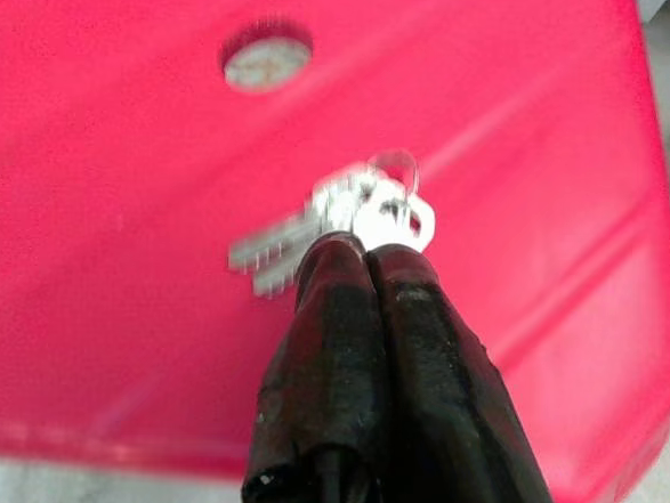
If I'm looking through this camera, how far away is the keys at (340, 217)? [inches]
5.2 in
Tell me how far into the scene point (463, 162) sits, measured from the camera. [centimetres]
14.3 cm
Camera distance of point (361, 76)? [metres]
0.149 m
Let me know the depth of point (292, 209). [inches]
5.4 in
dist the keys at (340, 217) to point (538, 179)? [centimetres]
6.5 cm
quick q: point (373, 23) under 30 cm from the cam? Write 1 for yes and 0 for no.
1
